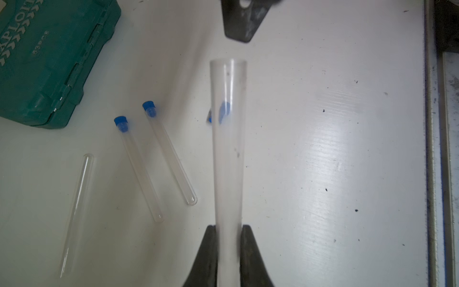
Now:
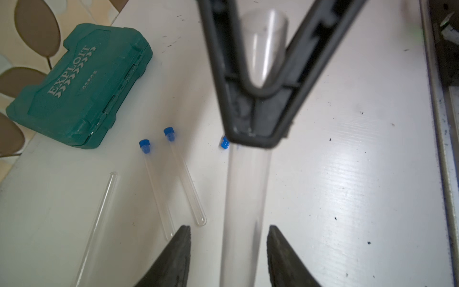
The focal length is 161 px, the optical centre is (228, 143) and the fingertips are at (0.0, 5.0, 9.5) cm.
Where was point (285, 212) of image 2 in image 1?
[277, 186]
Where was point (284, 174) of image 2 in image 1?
[276, 148]
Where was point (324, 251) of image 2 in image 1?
[314, 220]
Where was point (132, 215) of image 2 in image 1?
[114, 198]
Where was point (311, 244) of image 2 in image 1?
[303, 215]
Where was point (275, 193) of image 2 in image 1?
[267, 168]
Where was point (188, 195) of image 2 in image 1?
[176, 175]
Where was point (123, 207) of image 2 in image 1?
[104, 191]
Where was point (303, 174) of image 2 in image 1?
[296, 148]
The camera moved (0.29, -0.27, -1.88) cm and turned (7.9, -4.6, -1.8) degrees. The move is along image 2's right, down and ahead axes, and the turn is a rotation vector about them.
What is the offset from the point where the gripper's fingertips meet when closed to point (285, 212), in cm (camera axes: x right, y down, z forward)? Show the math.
In image 1: (277, 186)
Lens distortion: small
With the camera's turn undone = (277, 186) rotated by (-7.9, 4.6, 1.8) degrees = (293, 214)
Shift in x = 293 - 285 = 8 px, too small to triangulate
Depth by eye ~ 21.7 cm
Right of the camera ~ 7.6 cm
Down from the camera ~ 8.8 cm
Offset = (right, down, depth) - fingertips = (7.6, 8.8, 21.7) - (0.0, 5.0, 9.5) = (7.6, 3.8, 12.2) cm
Between the fingers? no
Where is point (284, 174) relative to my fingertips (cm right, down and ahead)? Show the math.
In image 1: (276, 148)
Lens distortion: small
With the camera's turn undone = (276, 148) rotated by (-7.9, 4.6, 1.8) degrees = (291, 173)
Shift in x = 291 - 284 = 7 px, too small to triangulate
Depth by eye ~ 23.4 cm
Right of the camera ~ 8.1 cm
Down from the camera ~ 4.3 cm
Offset = (right, down, depth) - fingertips = (8.1, 4.3, 23.4) - (0.0, 5.0, 9.5) = (8.1, -0.7, 13.9) cm
Between the fingers? no
